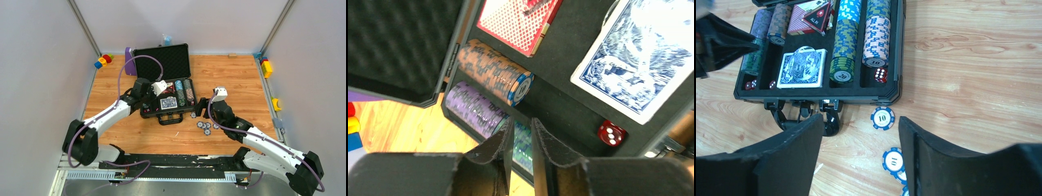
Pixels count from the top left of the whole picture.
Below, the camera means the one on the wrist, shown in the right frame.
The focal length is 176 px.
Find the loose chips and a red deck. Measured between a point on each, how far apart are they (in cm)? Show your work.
Loose chips: at (883, 117), depth ≈ 28.6 cm
Red deck: at (802, 22), depth ≈ 31.7 cm
Difference in the image plane ≈ 22.2 cm
Depth difference = 31.7 - 28.6 = 3.1 cm
Distance = sqrt(difference in the image plane^2 + depth difference^2) = sqrt(22.2^2 + 3.1^2) = 22.4 cm
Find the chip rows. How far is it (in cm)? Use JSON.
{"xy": [844, 41], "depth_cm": 26.8}
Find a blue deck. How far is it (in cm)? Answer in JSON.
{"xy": [802, 68], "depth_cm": 28.9}
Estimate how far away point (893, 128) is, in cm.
28.0
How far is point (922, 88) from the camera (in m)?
0.280
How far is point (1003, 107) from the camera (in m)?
0.237
